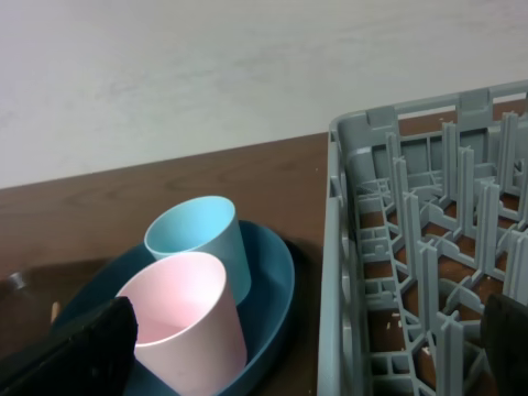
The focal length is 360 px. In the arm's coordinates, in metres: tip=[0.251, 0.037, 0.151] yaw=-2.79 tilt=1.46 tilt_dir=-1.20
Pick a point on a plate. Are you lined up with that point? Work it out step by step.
Plate: at (276, 292)
Spot straight below the gripper: below the picture
Gap right in the picture ≈ -0.056 m
Gap up in the picture ≈ 0.157 m
Picture right, in the arm's axes = (cos(yaw), sin(yaw)) = (cos(-2.79), sin(-2.79)) = (-0.939, -0.344)
Picture up, in the arm's axes = (-sin(yaw), cos(yaw)) = (0.344, -0.939)
Move = gap right * picture right + gap up * picture up = -0.056 * (-0.939, -0.344) + 0.157 * (0.344, -0.939) = (0.107, -0.128) m
Target = tip + move = (0.251, 0.037) + (0.107, -0.128) = (0.358, -0.091) m
Distance to move = sqrt(0.107^2 + (-0.128)^2) = 0.167 m
Lined up (within 0.02 m)? 0.167 >= 0.02, so no
